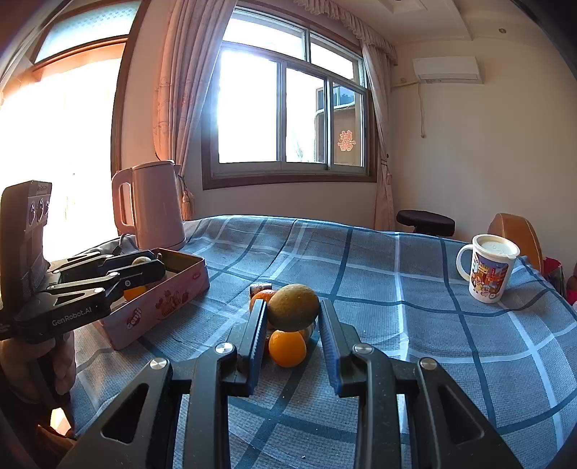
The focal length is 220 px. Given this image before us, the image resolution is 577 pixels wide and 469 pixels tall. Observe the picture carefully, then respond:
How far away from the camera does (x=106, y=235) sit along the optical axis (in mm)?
931

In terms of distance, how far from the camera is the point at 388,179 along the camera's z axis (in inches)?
86.84

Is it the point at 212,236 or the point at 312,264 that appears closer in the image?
the point at 312,264

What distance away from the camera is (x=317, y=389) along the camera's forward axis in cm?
17.0

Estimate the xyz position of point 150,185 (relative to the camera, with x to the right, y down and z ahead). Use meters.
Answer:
(-0.335, -0.148, 0.434)

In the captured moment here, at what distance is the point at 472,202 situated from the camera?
1.679 metres

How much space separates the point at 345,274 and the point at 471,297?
0.245 m

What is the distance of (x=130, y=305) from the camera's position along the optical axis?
20.7 cm

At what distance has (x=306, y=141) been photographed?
67.62 inches

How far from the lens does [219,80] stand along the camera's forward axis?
1035 mm

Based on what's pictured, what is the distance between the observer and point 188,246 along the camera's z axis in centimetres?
52.6

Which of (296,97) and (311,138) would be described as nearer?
(296,97)

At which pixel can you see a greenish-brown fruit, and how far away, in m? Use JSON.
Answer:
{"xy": [293, 312], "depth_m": 0.110}

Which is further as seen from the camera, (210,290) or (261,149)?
(261,149)

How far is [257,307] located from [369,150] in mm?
2434

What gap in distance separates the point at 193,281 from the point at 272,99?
1594 millimetres

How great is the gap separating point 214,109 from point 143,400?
1432mm

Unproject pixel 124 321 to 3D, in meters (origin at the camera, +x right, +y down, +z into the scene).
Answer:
(-0.196, 0.086, 0.197)
